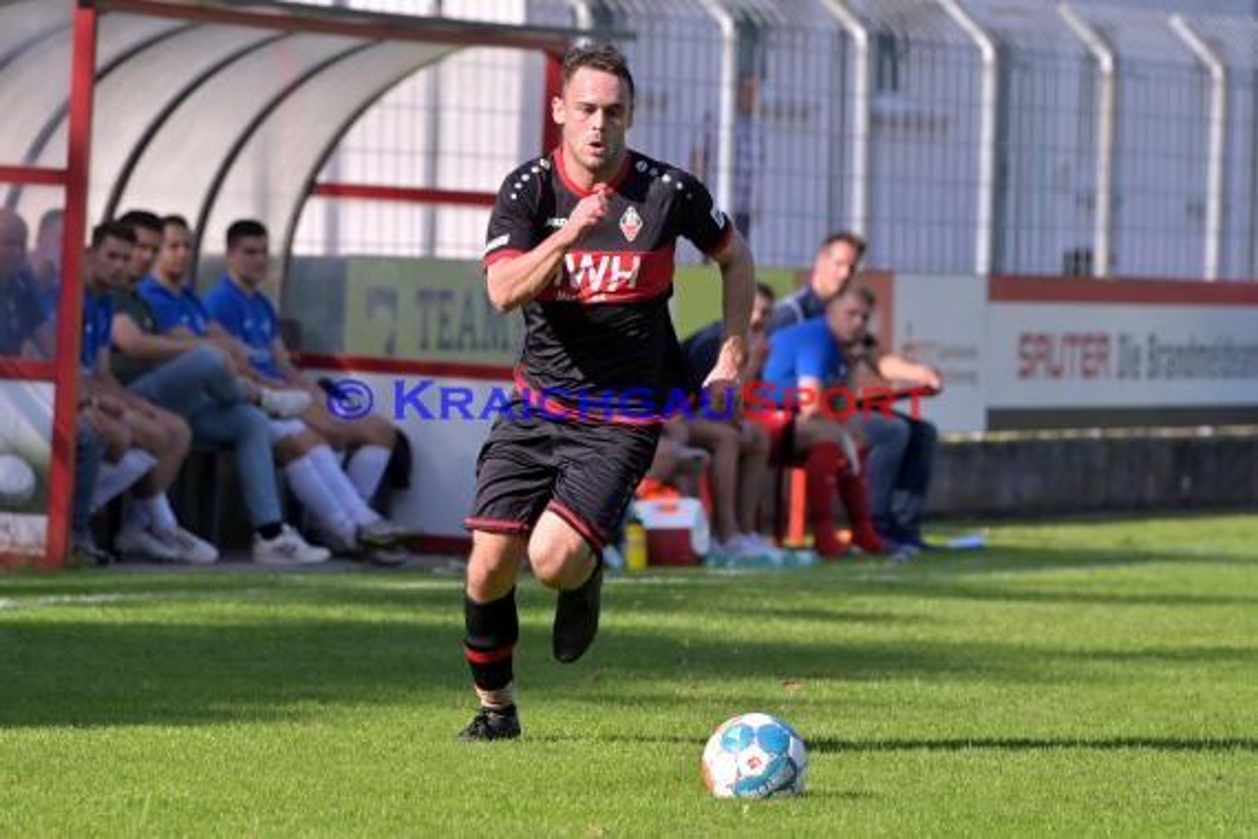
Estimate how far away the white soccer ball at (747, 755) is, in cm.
1656.2
